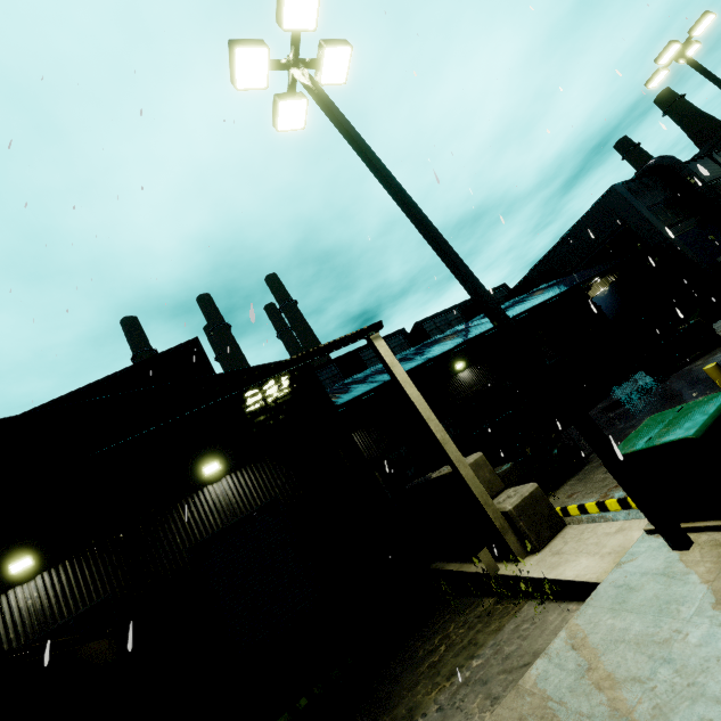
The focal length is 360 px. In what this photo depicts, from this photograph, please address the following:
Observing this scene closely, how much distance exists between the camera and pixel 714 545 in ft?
13.2

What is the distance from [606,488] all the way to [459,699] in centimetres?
493

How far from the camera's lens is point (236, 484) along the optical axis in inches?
466

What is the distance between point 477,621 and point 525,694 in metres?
3.80

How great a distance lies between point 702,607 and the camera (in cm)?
337

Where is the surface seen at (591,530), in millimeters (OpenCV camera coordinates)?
(4129, 3038, 6522)

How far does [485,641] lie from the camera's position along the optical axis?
6.15 metres

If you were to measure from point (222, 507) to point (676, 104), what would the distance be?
8237 centimetres

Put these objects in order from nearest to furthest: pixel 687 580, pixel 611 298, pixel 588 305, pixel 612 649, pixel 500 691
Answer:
pixel 612 649 < pixel 687 580 < pixel 500 691 < pixel 588 305 < pixel 611 298

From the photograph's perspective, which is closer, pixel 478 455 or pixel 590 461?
pixel 478 455

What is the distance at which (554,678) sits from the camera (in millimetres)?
3629

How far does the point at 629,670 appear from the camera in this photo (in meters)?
3.22

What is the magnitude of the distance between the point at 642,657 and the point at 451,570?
6087 millimetres

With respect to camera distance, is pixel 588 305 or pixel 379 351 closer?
pixel 379 351

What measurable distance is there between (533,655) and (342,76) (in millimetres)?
10681

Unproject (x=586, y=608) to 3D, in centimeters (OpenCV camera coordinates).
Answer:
(265, 292, 429)

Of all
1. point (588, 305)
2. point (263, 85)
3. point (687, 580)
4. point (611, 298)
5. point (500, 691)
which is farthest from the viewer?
point (611, 298)

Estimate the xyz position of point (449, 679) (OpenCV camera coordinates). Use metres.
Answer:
(1.41, 5.08, 5.80)

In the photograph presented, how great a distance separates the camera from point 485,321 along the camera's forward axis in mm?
21028

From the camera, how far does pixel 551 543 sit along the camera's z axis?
22.8 ft

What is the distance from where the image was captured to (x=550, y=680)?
3.63m

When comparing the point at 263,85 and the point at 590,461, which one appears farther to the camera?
the point at 590,461

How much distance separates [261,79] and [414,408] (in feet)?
23.4
